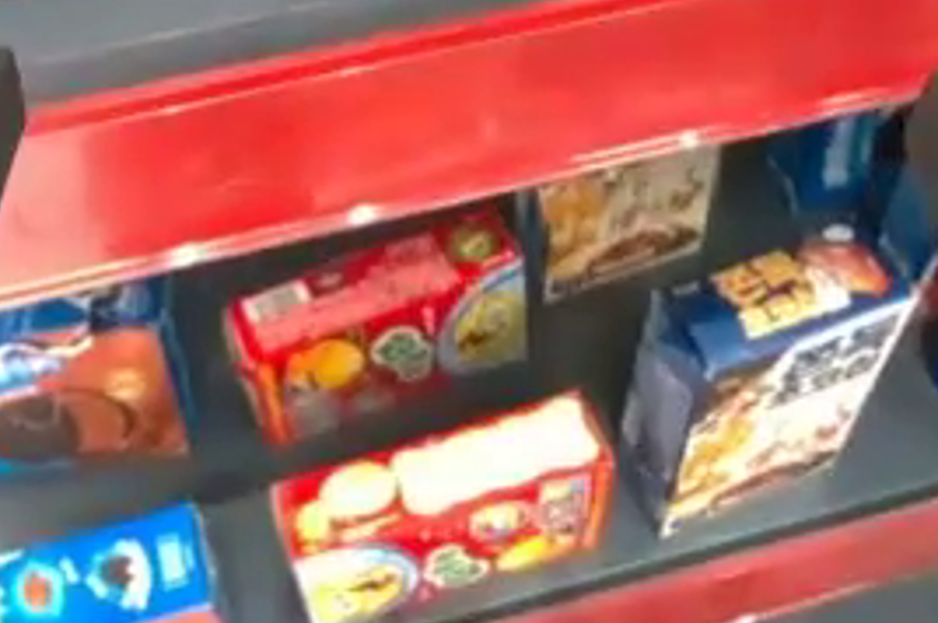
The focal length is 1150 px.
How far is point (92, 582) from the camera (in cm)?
47.4
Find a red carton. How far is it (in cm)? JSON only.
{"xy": [463, 505], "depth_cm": 48.9}
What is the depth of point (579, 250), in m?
0.620
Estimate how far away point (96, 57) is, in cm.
22.7
